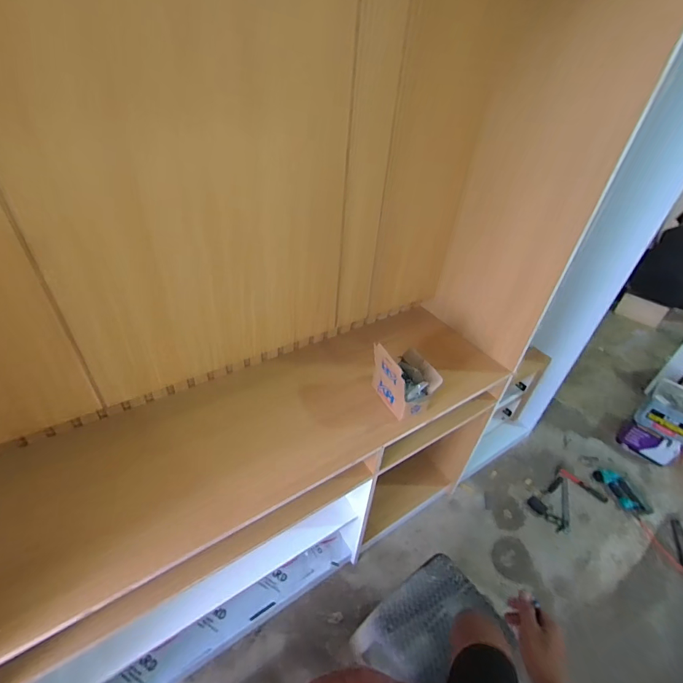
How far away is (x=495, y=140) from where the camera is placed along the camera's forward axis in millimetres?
1178

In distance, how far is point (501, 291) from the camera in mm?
1338

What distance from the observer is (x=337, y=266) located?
3.812 feet

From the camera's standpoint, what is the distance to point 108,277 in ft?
2.604

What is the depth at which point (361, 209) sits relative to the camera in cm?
108.0

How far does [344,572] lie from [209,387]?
101.9 cm

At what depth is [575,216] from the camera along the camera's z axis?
1018 millimetres

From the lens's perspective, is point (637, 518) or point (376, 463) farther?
point (637, 518)

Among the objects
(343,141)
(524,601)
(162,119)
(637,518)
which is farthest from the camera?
(637,518)

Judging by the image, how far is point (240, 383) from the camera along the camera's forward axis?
1206mm

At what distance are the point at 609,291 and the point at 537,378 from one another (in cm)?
61.6

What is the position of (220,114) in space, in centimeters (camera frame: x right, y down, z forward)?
(-24.2, -45.5, 74.5)

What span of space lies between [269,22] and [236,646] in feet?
6.163

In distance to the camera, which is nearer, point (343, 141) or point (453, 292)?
point (343, 141)

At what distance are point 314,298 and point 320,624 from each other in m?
1.280

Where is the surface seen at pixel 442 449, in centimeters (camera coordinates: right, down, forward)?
(52.1, 55.9, 191.9)

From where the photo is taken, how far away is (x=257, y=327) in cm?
110.9

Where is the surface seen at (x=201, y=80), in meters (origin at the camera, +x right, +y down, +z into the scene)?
(-0.262, -0.491, 0.698)

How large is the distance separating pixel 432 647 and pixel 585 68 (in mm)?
1528

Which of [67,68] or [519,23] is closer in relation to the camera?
[67,68]

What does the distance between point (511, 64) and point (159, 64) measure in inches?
37.51

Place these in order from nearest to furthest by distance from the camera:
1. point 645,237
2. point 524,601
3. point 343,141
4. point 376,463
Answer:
point 524,601 < point 343,141 < point 376,463 < point 645,237

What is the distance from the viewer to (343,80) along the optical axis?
0.830 m
